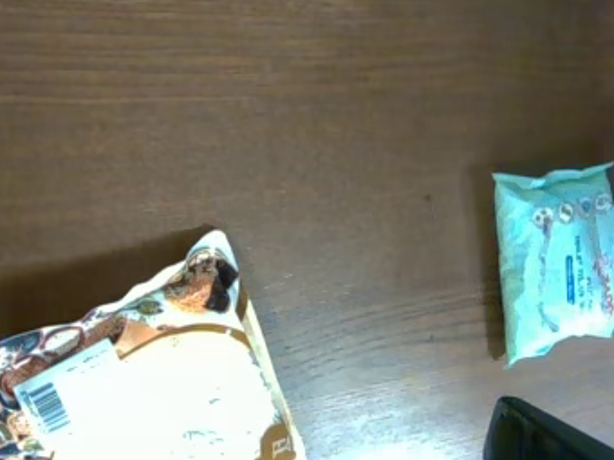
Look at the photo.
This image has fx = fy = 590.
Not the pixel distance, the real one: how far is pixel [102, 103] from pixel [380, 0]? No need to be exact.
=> approximately 18 cm
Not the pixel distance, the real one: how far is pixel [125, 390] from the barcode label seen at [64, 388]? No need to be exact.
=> approximately 3 cm
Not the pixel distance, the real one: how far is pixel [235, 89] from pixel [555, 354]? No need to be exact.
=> approximately 29 cm
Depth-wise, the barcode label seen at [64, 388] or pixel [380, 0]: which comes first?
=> the barcode label seen at [64, 388]
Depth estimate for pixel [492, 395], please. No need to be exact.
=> approximately 42 cm
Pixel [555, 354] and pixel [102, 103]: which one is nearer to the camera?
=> pixel [102, 103]
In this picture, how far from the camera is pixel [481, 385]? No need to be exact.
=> approximately 42 cm
